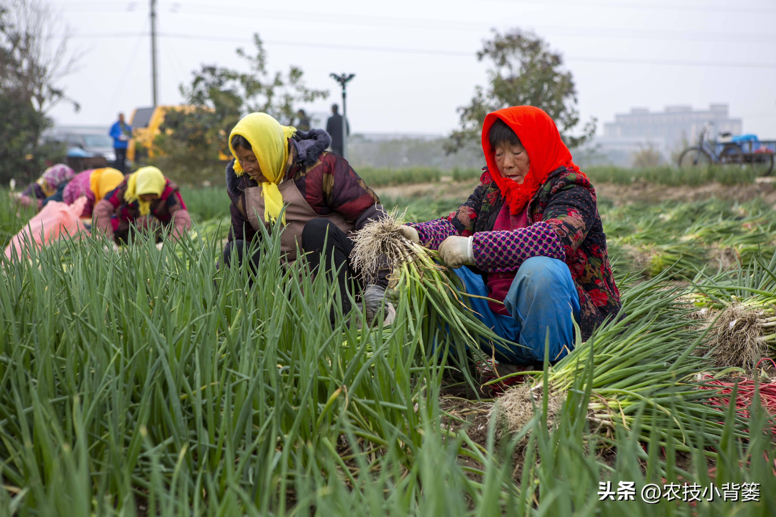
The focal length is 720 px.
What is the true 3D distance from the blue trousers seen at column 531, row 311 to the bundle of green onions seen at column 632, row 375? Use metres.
As the crow flies, the blue trousers seen at column 531, row 311 to the bundle of green onions seen at column 632, row 375 is 0.35 m.
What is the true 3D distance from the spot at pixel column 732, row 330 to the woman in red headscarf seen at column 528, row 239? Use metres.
As the crow flies, the spot at pixel column 732, row 330 to the woman in red headscarf seen at column 528, row 239 is 0.82 m.
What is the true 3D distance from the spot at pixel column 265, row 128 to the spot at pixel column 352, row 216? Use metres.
As the crow flies, the spot at pixel column 265, row 128 to the spot at pixel column 352, row 216 is 0.51 m.
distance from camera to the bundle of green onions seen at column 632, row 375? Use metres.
The bundle of green onions seen at column 632, row 375 sits 1.94 m from the camera.
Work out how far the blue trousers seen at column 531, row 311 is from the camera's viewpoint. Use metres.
The picture puts the blue trousers seen at column 531, row 311 at a depth of 2.15 m.
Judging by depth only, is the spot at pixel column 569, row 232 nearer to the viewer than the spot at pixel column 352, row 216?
Yep
